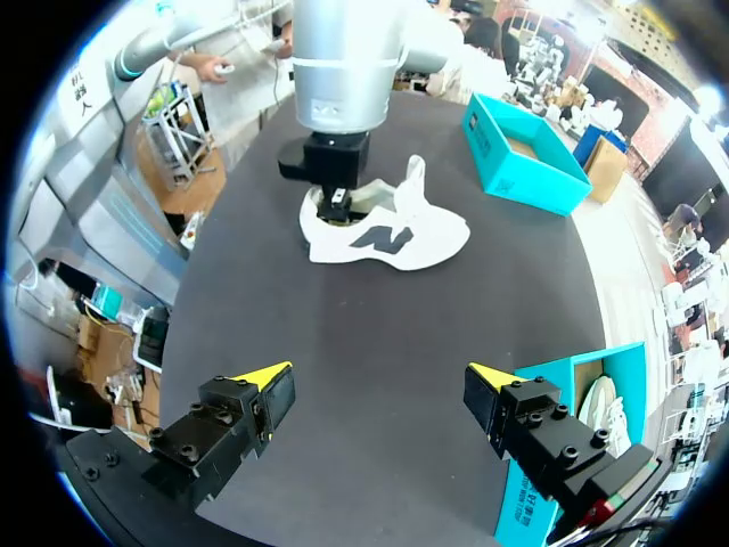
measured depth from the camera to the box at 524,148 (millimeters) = 657
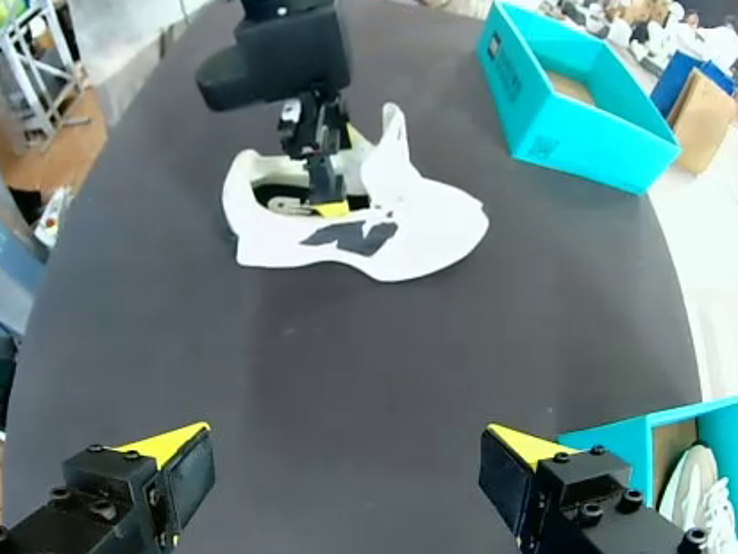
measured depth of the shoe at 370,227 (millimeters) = 358
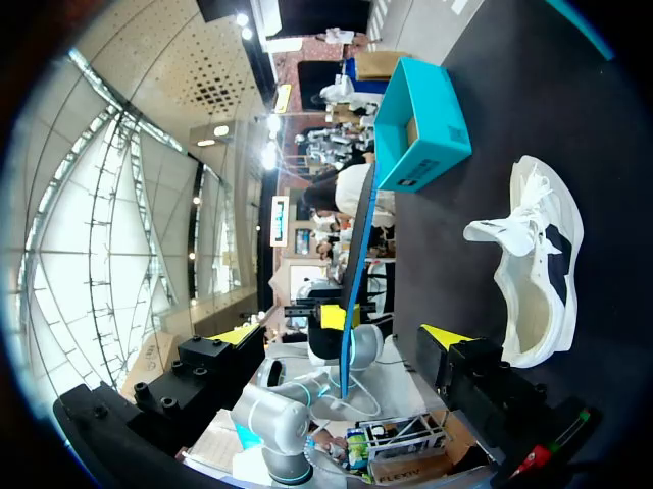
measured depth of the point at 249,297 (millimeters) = 6487
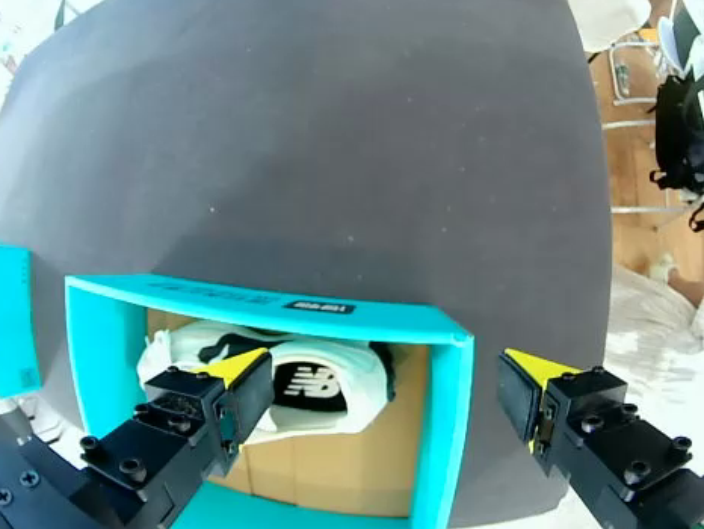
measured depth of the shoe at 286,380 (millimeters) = 295
